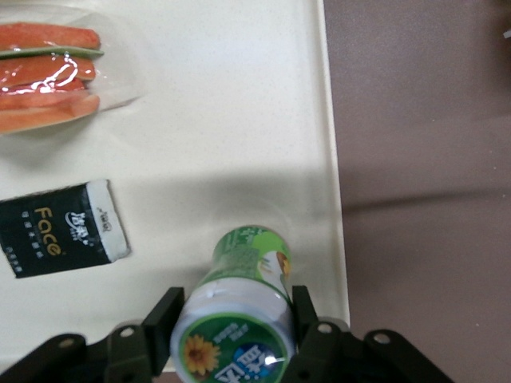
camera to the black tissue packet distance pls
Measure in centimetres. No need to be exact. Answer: 19 cm
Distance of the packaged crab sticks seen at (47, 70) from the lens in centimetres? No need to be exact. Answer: 17 cm
